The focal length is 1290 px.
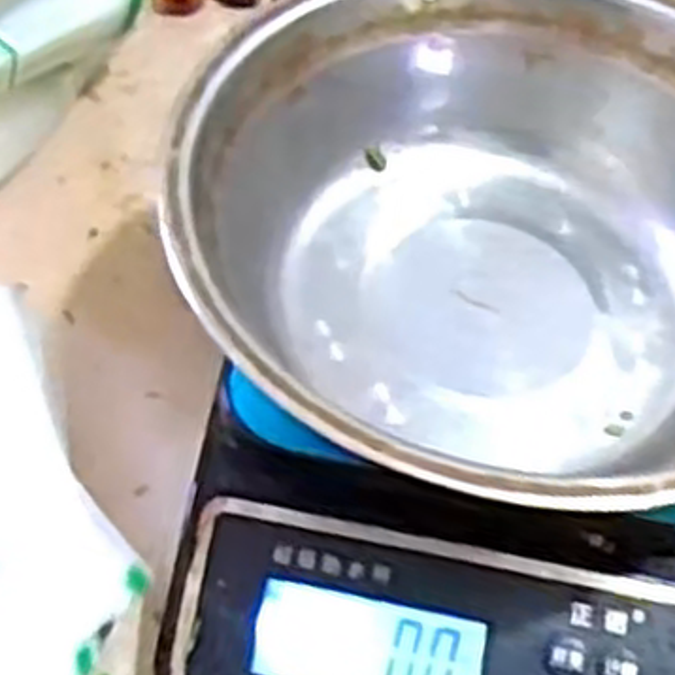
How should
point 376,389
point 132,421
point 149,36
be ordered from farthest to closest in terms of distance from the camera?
point 149,36 > point 132,421 > point 376,389

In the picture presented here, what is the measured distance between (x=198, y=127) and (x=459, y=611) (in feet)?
0.504

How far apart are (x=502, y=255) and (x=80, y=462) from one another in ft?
0.487

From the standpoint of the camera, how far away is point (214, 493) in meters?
0.374

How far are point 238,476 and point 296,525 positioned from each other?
22mm

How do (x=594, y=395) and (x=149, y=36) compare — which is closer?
(x=594, y=395)

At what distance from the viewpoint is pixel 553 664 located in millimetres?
367

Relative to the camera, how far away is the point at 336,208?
0.413 meters

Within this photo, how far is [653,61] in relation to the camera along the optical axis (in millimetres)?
405

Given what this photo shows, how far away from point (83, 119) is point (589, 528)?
254mm

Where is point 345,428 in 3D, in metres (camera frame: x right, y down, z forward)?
(0.002, 0.021, 0.305)

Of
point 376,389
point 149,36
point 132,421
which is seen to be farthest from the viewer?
point 149,36

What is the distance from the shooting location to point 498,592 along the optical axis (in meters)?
0.371

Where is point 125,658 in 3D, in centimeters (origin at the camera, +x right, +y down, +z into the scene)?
(-6.2, 9.3, 37.7)

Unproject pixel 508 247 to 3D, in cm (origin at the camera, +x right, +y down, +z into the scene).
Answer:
(5.4, -2.9, 41.8)

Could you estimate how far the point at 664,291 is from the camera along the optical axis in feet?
1.310

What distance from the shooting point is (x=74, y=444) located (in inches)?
15.89

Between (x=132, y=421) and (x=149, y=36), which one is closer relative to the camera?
(x=132, y=421)

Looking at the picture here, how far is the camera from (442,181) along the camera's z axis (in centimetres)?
42.9

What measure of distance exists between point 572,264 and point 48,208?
7.58 inches

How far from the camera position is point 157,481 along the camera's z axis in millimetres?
417

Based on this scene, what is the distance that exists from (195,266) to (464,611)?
124mm
